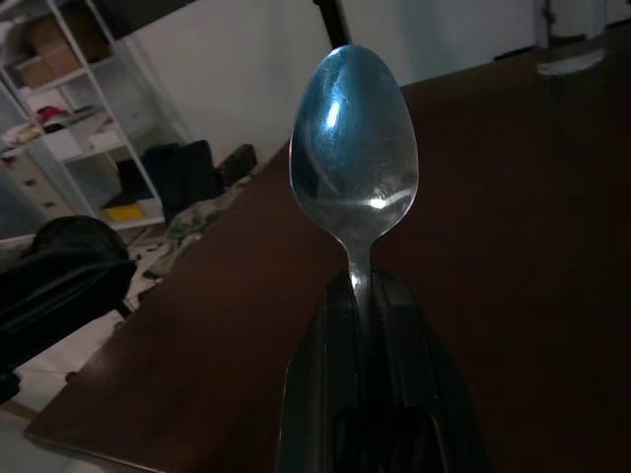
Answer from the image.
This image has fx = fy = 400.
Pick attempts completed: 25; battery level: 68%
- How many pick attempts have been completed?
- 25 pick attempts have been completed.
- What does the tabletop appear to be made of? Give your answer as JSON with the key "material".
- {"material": "wood"}
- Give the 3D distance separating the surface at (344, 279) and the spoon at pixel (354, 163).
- 4.0 cm.
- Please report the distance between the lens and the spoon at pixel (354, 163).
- 12.1 cm.
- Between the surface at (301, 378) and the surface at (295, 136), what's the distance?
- 8.1 cm.
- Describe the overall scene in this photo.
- In a dimly lit room, a dark gripper holds a shiny spoon upright over a dark reddish-brown table. A clear glass object stands near the far edge of the table. To the left are a dark seat and a light-coloured shelving unit holding boxes and other items, against a pale wall.
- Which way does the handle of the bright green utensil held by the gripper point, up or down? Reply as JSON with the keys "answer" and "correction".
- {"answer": "down", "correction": "The utensil is silver, not bright green."}
